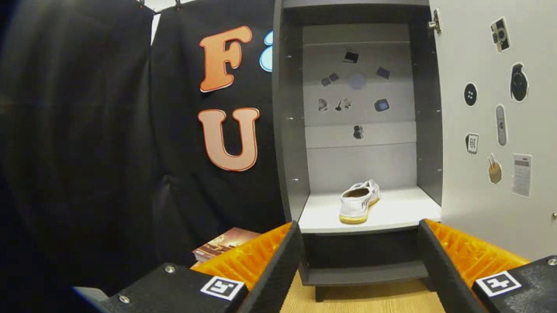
For this image, determine the depth of the surface at (x=534, y=96). No need to be exact. Answer: 15 cm
Say the depth of the white shoe at (x=358, y=202). No need to be exact. Answer: 55 cm
The surface at (x=290, y=146): more than 110 cm from the lens or not? Answer: No
What's the camera's distance to the surface at (x=464, y=67)? No need to be exact. Answer: 29 cm
If you stretched a string from the white shoe at (x=358, y=202) straight to the surface at (x=496, y=55), how long would it be? No need to be exact. Answer: 44 cm
What depth does the camera see the surface at (x=230, y=151) at? No need to be exact. Answer: 111 cm
Where along the depth axis is the surface at (x=339, y=66), counting from the camera? No need to be exact. Answer: 74 cm
